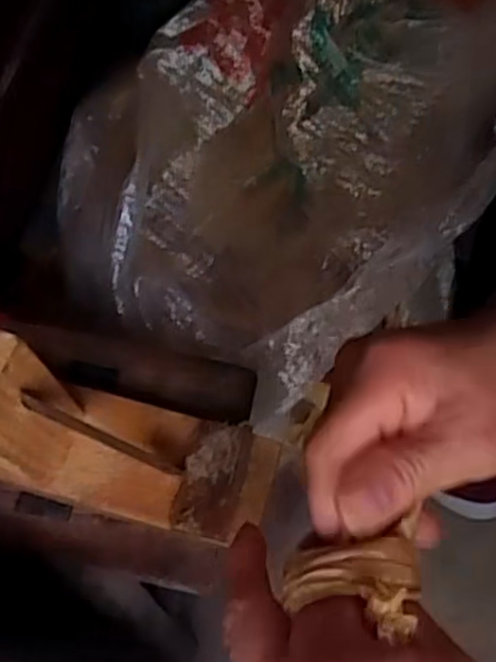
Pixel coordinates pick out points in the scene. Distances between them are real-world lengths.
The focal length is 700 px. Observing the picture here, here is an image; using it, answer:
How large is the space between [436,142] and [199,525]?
0.274 metres

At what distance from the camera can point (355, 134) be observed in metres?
0.436

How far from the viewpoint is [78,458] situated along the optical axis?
14.34 inches

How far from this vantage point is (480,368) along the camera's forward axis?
0.794ft

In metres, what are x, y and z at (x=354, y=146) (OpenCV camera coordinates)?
(0.067, -0.115, 0.434)

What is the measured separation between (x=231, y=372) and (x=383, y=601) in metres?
0.219

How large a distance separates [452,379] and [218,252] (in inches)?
11.92

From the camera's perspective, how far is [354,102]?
432 millimetres

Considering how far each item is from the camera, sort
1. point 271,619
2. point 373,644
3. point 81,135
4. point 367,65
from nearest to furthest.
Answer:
point 373,644
point 271,619
point 367,65
point 81,135

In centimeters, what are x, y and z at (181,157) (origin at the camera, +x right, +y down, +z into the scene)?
(-4.9, -12.8, 51.8)

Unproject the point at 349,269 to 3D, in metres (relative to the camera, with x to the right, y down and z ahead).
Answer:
(0.064, -0.039, 0.435)

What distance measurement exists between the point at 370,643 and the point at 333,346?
22.1 centimetres

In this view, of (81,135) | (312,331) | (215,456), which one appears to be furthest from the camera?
(81,135)

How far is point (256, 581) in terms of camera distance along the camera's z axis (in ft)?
0.792

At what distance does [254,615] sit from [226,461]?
0.416 feet

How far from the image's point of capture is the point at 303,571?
0.230m

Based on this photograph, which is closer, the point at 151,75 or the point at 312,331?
the point at 312,331

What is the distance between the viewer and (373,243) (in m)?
0.422

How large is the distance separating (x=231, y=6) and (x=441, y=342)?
12.68 inches

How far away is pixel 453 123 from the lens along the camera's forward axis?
0.439 metres

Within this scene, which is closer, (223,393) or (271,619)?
(271,619)

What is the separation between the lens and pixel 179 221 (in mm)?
518

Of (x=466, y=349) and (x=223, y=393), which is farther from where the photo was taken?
(x=223, y=393)
